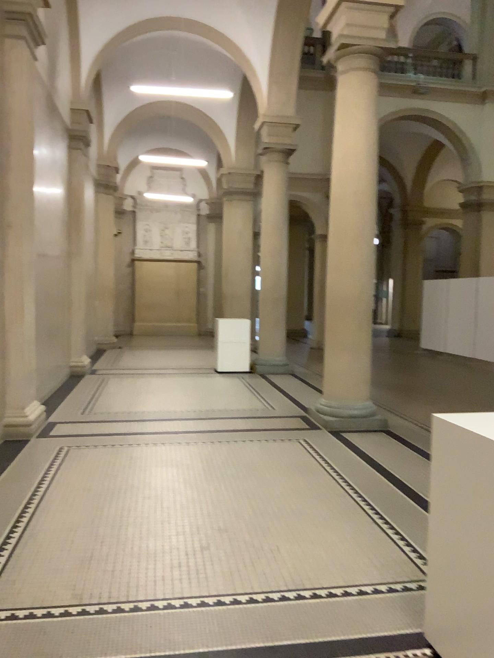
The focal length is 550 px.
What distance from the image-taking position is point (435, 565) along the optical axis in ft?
7.39

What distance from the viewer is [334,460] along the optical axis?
485 centimetres

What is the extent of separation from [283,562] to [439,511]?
3.70 ft

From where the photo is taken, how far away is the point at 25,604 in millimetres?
2596

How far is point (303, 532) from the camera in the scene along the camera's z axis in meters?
3.42

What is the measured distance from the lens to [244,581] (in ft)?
9.28

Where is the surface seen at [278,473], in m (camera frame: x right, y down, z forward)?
(0.24, 1.20, 4.52)

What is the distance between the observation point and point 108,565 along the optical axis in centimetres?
296

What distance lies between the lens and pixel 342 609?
102 inches

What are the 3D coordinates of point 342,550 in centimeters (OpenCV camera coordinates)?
(55, 129, 319)

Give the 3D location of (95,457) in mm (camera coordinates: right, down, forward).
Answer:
(-1329, 1135, 4789)

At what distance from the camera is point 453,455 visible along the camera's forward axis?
212 centimetres

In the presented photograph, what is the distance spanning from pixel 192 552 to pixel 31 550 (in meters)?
0.92

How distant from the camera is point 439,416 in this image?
2.29 meters
